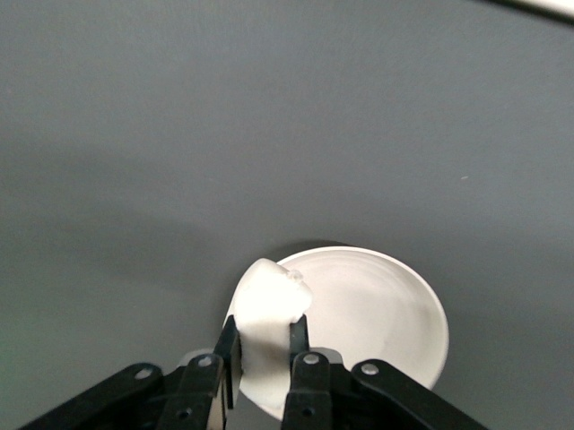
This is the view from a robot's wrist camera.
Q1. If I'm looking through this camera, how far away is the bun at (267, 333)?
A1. approx. 14.5 cm

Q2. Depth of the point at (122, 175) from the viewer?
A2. approx. 29.8 cm

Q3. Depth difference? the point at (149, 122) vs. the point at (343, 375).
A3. approx. 16.8 cm

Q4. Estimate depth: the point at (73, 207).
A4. approx. 30.7 cm

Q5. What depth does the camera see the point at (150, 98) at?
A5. approx. 27.9 cm

